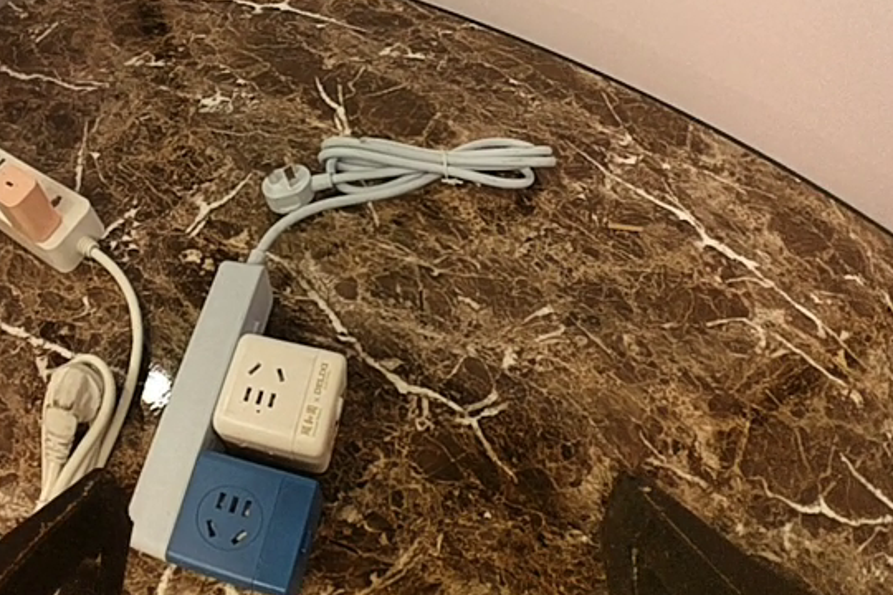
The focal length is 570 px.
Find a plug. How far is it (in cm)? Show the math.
Location: (280, 400)
Opposite edges: (224, 387), (338, 416)
Apparent size = √((338 - 224)² + (416 - 387)²) = 118 px
Actual size ≈ 5.9 cm
Distance = focal length · actual size / apparent size = 570 · 5.9 / 118 = 28.5 cm
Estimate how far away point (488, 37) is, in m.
0.55
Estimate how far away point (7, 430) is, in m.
0.30
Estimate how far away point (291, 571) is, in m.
0.22
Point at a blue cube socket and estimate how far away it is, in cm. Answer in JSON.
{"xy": [247, 519], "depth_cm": 23.0}
